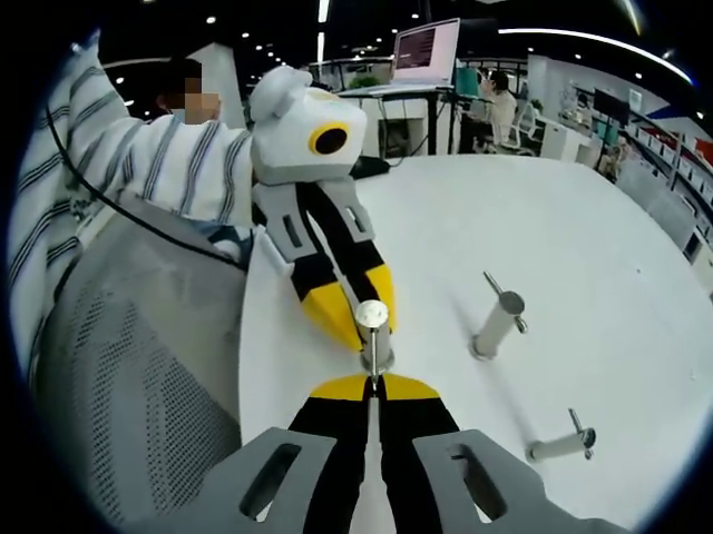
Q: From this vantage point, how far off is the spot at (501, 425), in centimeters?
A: approximately 12.5 centimeters
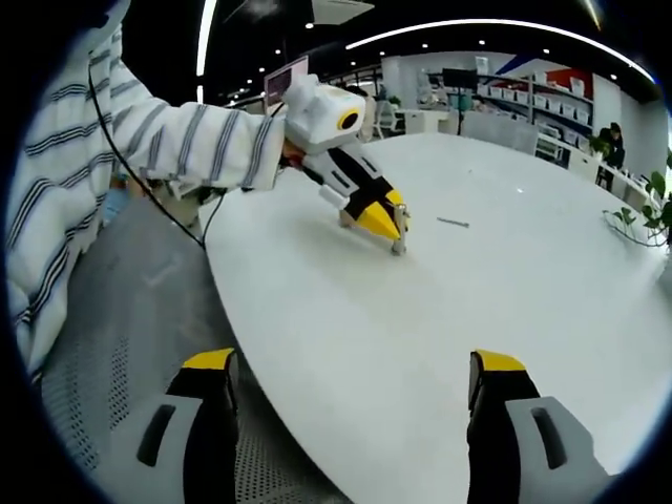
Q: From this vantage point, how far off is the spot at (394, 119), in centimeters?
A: approximately 310.5 centimeters
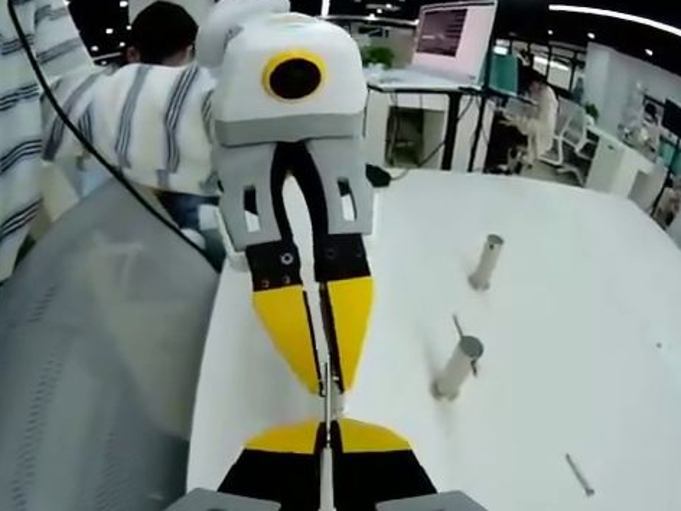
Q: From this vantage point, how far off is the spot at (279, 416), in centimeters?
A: approximately 20.7 centimeters
